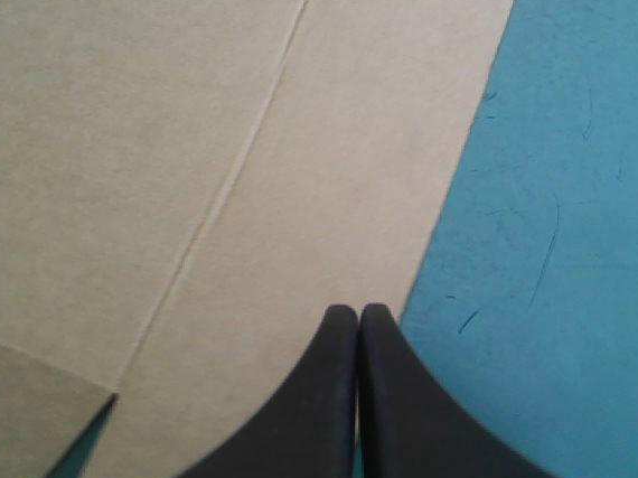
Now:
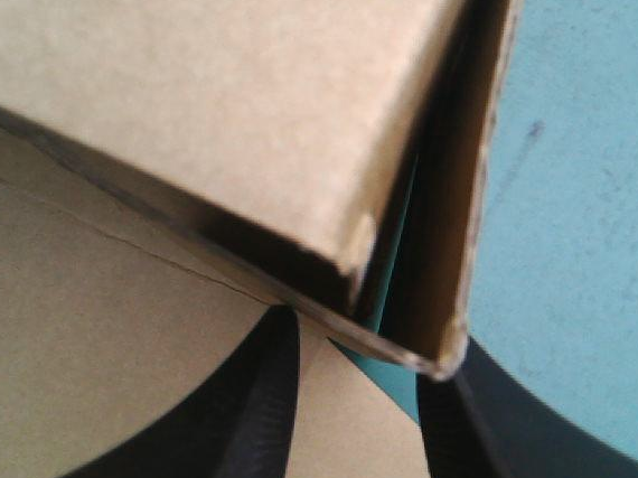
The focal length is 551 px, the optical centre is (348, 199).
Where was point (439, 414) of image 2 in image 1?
on the gripper
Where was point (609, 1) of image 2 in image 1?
out of view
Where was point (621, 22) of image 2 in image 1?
out of view
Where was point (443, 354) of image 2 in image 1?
on the gripper
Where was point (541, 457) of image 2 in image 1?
on the gripper
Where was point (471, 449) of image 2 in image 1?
on the gripper
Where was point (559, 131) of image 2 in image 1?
out of view
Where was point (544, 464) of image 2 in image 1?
on the gripper
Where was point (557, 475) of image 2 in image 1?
on the gripper
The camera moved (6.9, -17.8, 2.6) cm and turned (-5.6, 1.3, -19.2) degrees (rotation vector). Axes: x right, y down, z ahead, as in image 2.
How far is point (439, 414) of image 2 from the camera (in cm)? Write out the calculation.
Same point in image 1: it moves with the camera, so can't triangulate
Estimated depth ≈ 9.8 cm
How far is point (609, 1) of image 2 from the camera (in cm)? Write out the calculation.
Same point in image 1: out of view, so can't triangulate
Estimated depth ≈ 28.9 cm
